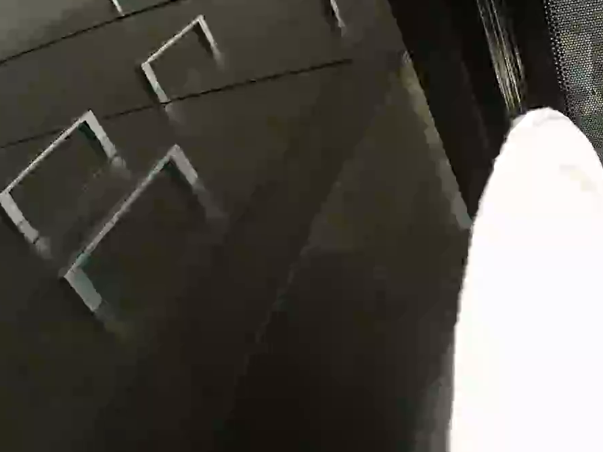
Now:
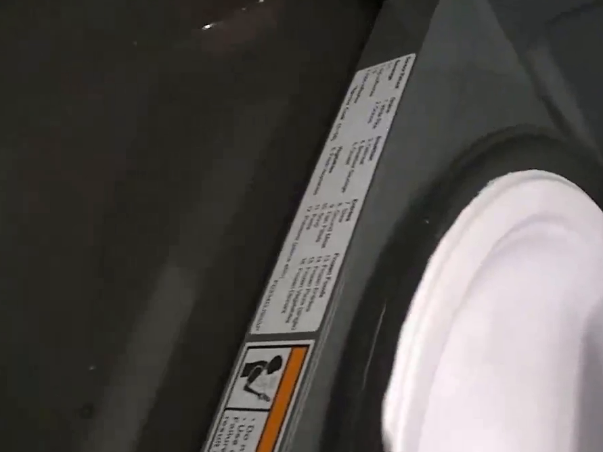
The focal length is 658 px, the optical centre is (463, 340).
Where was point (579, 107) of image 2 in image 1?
hidden
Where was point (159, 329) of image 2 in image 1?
out of view
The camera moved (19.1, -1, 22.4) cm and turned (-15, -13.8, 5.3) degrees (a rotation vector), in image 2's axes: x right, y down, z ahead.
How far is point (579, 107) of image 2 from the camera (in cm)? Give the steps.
In image 1: hidden, so can't triangulate
Estimated depth ≈ 31.8 cm
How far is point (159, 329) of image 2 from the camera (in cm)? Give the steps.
In image 1: out of view, so can't triangulate
Estimated depth ≈ 18.9 cm
